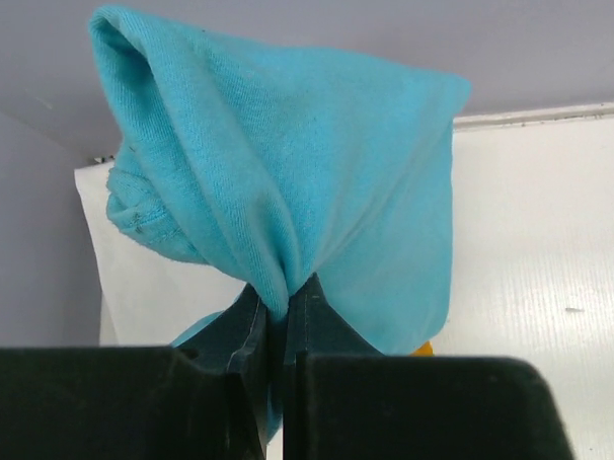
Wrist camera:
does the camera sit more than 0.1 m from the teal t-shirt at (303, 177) yes
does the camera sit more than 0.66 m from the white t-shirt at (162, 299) no
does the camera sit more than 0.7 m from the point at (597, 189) no
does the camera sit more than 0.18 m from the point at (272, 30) yes
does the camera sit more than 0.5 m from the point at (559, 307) no
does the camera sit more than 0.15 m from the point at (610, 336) yes
